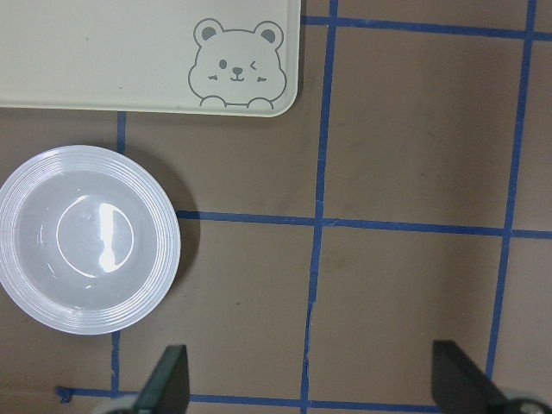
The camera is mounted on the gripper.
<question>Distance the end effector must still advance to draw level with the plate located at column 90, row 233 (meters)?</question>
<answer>0.328 meters</answer>
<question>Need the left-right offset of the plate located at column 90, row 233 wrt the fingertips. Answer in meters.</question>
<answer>left by 0.240 meters</answer>
